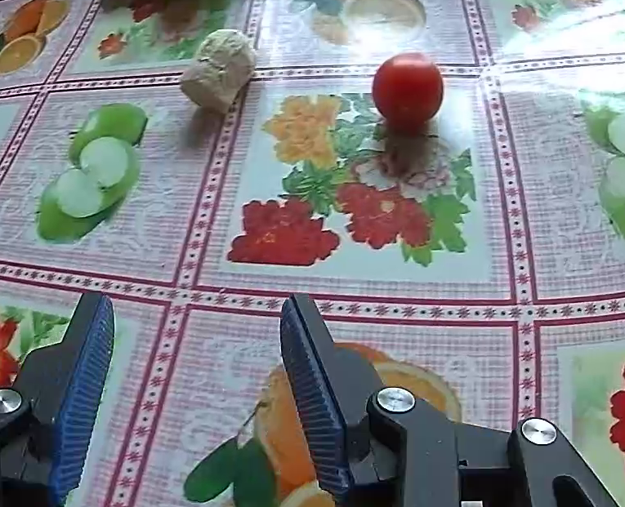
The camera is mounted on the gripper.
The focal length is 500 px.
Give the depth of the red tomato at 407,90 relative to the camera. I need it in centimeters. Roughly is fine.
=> 20 cm
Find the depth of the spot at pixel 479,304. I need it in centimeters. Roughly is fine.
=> 17 cm
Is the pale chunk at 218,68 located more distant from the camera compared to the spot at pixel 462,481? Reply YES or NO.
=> YES
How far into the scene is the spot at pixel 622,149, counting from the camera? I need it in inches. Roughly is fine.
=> 7 in
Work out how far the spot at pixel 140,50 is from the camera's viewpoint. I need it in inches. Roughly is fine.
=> 10 in
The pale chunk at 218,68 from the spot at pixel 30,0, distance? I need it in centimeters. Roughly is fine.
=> 23 cm
